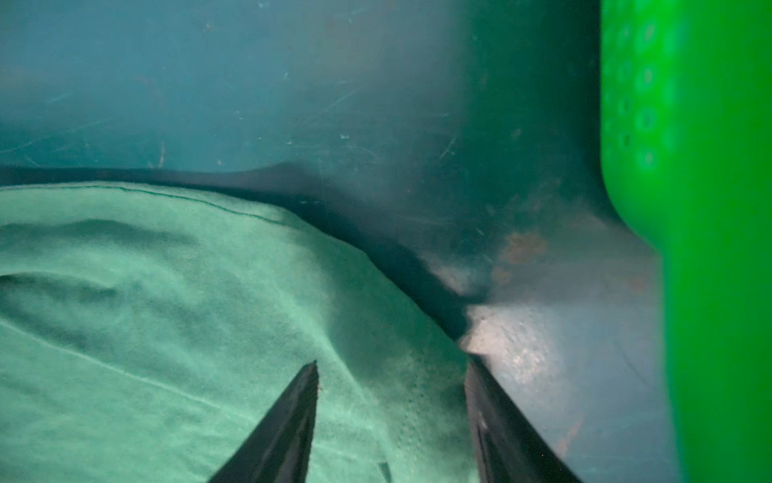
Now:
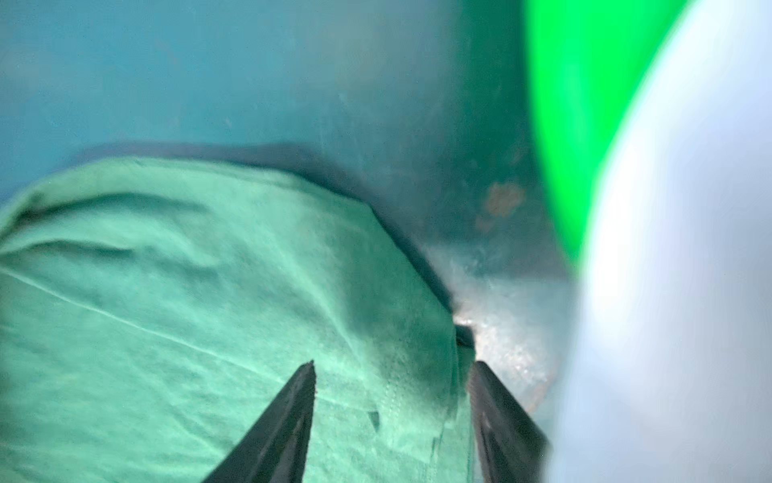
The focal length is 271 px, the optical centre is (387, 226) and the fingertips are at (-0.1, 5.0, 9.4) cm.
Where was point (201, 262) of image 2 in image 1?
[193, 300]
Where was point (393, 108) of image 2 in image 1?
[399, 147]
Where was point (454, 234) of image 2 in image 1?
[470, 283]
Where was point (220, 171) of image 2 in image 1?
[208, 201]
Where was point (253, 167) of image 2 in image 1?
[243, 199]
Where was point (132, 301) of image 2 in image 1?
[120, 344]
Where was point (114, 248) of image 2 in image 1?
[99, 286]
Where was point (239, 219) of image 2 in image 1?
[231, 254]
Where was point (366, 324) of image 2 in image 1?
[372, 376]
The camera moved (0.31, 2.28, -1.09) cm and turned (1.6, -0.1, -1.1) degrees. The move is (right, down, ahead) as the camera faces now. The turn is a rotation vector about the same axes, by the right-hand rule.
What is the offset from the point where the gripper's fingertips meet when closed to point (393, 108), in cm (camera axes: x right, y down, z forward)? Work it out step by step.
In image 1: (399, 147)
Lens distortion: small
With the camera's turn undone = (399, 147) rotated by (-1.6, 0.1, 1.1) degrees = (401, 155)
Shift in y = 155 - 108 = 47 px
Pixels from centre = 155 - 226 = -71 px
Depth = (focal length * move down - pixels from centre * move ahead) / shift = (271 * 2.28 - (-71) * (-1.09)) / 47 = (617.88 - 77.39) / 47 = 540.49 / 47 = 11.5 cm
Right of the camera ~ 0.2 cm
Down from the camera ~ -4.7 cm
Offset = (right, down, depth) - fingertips = (0.2, -4.7, 11.5) - (-0.1, 5.0, 9.4) = (0.3, -9.7, 2.1) cm
Is that point where the fingertips would close? no
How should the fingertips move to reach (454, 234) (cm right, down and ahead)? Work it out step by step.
In image 1: (470, 283)
Lens distortion: small
With the camera's turn undone = (470, 283) rotated by (-1.6, 0.1, 1.1) degrees = (470, 293)
Shift in y = 293 - 234 = 59 px
Pixels from centre = 293 - 226 = 67 px
Depth = (focal length * move down - pixels from centre * move ahead) / shift = (271 * 2.28 - 67 * (-1.09)) / 59 = (617.88 - (-73.03)) / 59 = 690.91 / 59 = 11.7 cm
Right of the camera = (x - centre x) * depth / focal length = (454 - 387) * 11.7 / 271 = 2.9 cm
Down from the camera = (y - centre y) * depth / focal length = (234 - 226) * 11.7 / 271 = 0.3 cm
Offset = (right, down, depth) - fingertips = (2.9, 0.3, 11.7) - (-0.1, 5.0, 9.4) = (3.0, -4.7, 2.3) cm
Is that point where the fingertips would close? no
